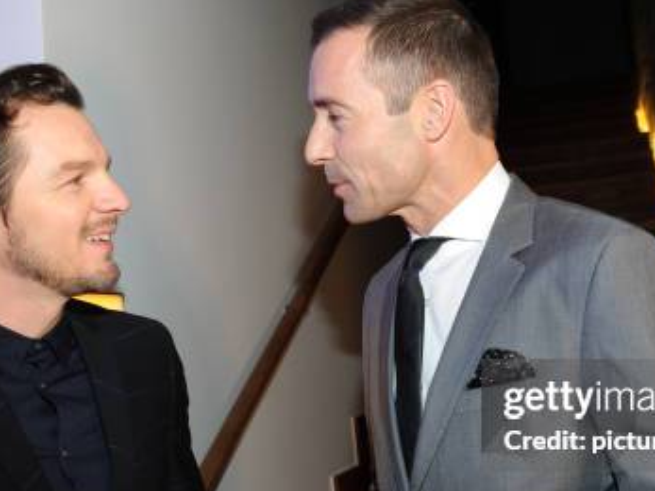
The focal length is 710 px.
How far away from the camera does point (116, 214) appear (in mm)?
1713

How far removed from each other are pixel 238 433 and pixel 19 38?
4.69 feet

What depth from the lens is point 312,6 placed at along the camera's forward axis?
428 centimetres

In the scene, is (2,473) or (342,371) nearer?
(2,473)

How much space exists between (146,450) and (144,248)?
0.88 m

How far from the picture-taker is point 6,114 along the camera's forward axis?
1639 mm

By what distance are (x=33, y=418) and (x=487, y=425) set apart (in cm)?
99

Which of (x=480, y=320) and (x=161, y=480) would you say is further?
(x=161, y=480)

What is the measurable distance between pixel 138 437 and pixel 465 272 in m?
0.83

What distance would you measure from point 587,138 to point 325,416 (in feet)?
12.3

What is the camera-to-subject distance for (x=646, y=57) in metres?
5.35

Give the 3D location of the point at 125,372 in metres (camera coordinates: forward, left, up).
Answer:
(1.69, 0.47, -0.30)

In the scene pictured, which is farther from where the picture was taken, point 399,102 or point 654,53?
point 654,53

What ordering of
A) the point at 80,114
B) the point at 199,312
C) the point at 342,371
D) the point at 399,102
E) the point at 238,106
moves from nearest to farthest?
the point at 399,102 → the point at 80,114 → the point at 199,312 → the point at 238,106 → the point at 342,371

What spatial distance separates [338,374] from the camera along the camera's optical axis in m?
3.81

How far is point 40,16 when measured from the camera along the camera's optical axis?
2.04m

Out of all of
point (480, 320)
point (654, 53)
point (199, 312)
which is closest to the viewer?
point (480, 320)

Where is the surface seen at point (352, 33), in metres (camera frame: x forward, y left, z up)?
(1.44, -0.05, 0.42)

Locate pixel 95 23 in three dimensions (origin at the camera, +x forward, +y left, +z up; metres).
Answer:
(2.28, 0.71, 0.68)

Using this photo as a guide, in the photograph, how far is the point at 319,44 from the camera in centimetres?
149

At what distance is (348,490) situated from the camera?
3.55 meters

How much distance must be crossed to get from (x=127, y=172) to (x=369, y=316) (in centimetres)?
113

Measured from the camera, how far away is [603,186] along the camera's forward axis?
492cm
